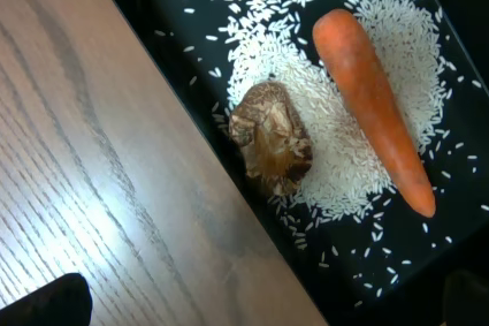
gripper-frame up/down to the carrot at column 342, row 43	1.5 in up.
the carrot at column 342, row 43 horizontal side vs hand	Right.
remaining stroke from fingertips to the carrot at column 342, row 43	5.7 in.
